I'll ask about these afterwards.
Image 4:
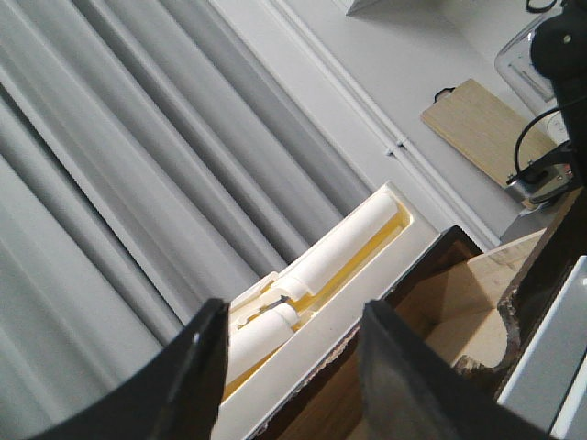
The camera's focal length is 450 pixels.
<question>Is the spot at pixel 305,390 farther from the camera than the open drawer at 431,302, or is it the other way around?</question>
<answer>the open drawer at 431,302</answer>
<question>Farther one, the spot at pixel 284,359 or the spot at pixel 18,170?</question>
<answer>the spot at pixel 18,170</answer>
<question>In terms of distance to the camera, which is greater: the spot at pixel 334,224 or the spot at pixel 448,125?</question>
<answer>the spot at pixel 448,125</answer>
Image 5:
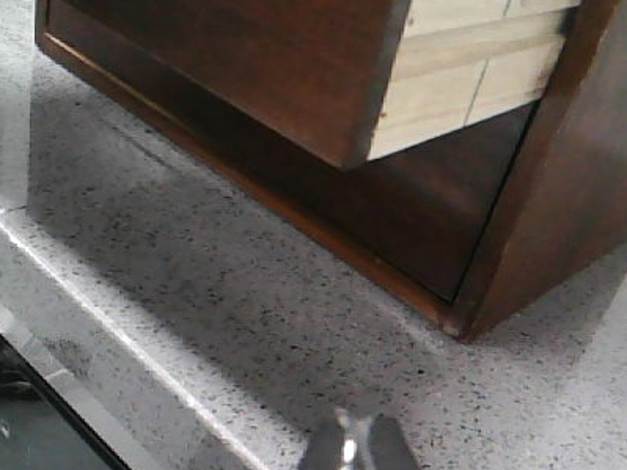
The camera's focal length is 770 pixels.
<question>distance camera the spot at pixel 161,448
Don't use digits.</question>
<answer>twenty-nine centimetres</answer>
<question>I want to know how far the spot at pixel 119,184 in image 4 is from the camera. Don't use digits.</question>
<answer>ninety-one centimetres</answer>
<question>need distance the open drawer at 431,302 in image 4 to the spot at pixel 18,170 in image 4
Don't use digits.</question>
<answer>seventy-eight centimetres</answer>
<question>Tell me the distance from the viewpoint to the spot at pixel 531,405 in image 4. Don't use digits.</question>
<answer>twenty-two centimetres</answer>
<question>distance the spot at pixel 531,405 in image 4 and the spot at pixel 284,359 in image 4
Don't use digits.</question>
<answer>seventeen centimetres</answer>
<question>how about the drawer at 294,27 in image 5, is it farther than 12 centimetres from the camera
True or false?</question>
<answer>true</answer>
